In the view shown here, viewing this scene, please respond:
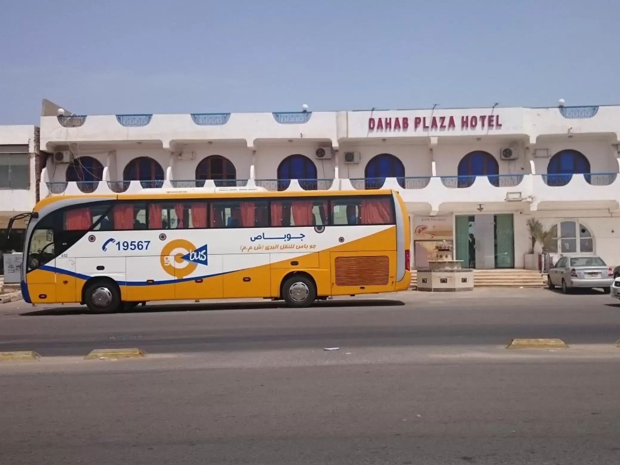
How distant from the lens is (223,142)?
34297 millimetres

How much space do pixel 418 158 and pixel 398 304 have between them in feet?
48.4

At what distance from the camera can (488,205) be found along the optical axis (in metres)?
33.3

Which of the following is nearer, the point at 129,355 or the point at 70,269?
the point at 129,355

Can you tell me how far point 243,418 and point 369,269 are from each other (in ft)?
45.8

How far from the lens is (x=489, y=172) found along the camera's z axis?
34158 mm

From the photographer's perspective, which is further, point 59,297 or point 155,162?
point 155,162

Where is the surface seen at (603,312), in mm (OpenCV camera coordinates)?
(7489, 2047, 17090)

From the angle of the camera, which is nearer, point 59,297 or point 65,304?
point 59,297

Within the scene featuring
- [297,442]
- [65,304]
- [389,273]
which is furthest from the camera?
[65,304]

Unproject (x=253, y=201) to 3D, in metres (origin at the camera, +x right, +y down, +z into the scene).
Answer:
(-1.74, -0.98, 21.59)

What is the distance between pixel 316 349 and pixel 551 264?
21.7 metres

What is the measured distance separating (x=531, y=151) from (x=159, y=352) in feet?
84.1

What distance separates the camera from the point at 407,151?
34.5 metres

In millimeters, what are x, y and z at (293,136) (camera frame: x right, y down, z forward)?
(-776, -4660, 33364)

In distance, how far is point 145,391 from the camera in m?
8.94

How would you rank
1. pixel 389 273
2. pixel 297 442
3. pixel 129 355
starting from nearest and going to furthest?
pixel 297 442 < pixel 129 355 < pixel 389 273

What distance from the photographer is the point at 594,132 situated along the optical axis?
106 feet

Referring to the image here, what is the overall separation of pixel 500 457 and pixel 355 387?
3.13 m

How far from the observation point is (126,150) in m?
35.2

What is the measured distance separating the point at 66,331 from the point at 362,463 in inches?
487

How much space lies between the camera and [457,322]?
1549 centimetres

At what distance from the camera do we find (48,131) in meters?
33.9
